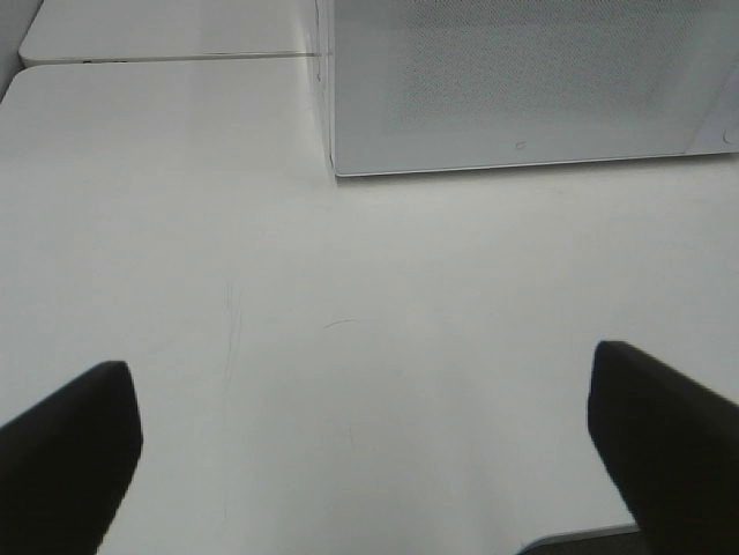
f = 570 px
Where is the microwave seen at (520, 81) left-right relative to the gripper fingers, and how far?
Looks like 13.6 centimetres to the right.

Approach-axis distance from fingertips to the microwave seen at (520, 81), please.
Around 40.5 centimetres forward.

